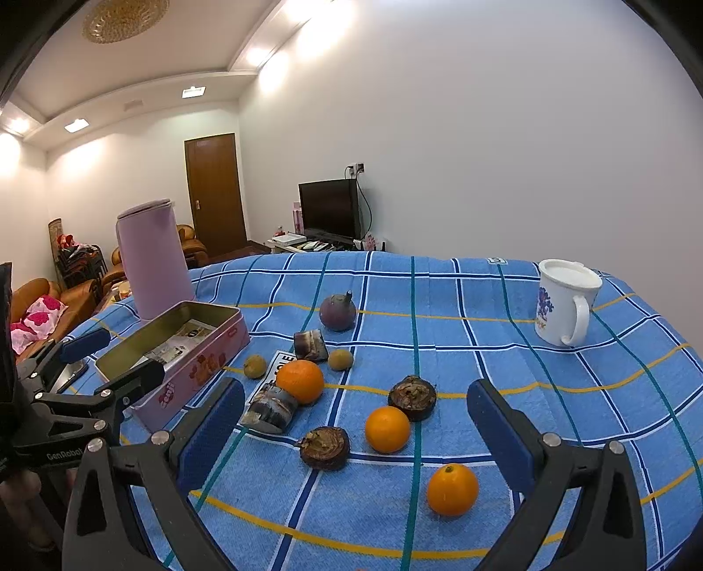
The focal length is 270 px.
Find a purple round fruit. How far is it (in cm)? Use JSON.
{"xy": [338, 310], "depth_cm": 35.6}
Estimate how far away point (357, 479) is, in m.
0.171
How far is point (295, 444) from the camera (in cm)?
20.2
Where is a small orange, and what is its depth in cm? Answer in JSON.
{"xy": [452, 488], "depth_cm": 12.8}
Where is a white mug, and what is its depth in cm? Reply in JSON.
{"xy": [570, 286], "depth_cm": 24.7}
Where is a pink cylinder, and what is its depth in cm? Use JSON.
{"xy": [147, 233], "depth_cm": 36.4}
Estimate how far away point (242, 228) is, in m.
4.203
